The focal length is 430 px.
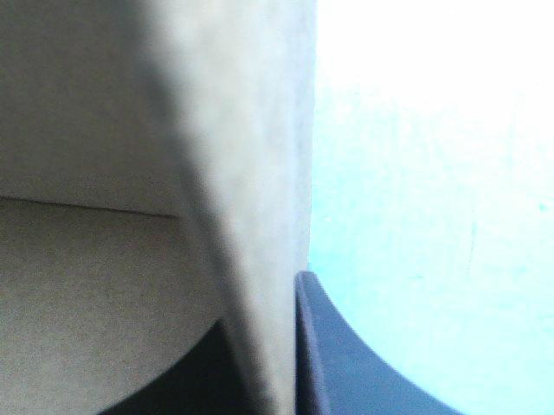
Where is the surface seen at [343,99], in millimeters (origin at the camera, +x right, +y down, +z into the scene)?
(42, -54, 266)

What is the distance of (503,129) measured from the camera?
0.24 m

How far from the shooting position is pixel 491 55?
28.2 cm

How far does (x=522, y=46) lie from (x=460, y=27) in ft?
0.14

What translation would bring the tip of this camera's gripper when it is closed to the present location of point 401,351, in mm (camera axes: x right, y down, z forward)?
(50, 35, 53)

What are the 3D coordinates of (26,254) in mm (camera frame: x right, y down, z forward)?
(-116, 31, 201)

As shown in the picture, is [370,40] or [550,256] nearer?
[550,256]

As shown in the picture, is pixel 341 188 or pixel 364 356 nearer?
pixel 364 356

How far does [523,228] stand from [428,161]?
5.6cm

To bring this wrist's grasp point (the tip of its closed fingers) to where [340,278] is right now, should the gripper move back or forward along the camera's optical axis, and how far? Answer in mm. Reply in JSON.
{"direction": "forward", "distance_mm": 73}

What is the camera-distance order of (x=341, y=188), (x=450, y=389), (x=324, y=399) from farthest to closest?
(x=341, y=188)
(x=450, y=389)
(x=324, y=399)

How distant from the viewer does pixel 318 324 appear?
0.291ft

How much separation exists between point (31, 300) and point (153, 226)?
6.1cm

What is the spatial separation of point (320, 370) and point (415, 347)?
12.0cm

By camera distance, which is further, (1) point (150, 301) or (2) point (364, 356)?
(1) point (150, 301)

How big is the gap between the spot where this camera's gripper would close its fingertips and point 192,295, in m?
0.08

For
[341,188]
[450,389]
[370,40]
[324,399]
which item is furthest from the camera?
[370,40]

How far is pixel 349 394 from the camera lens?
64 millimetres

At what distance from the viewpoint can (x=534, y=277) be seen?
190mm

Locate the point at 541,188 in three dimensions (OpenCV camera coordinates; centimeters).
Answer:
(13.4, 0.1, 21.8)

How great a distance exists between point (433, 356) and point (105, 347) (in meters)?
0.14

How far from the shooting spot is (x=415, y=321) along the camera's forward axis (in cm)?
18.2

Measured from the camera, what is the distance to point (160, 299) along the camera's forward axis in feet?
0.62

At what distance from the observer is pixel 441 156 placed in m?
0.23

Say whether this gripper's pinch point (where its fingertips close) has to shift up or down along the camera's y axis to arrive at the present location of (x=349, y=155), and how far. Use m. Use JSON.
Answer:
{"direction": "up", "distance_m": 0.050}

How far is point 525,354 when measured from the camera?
172mm
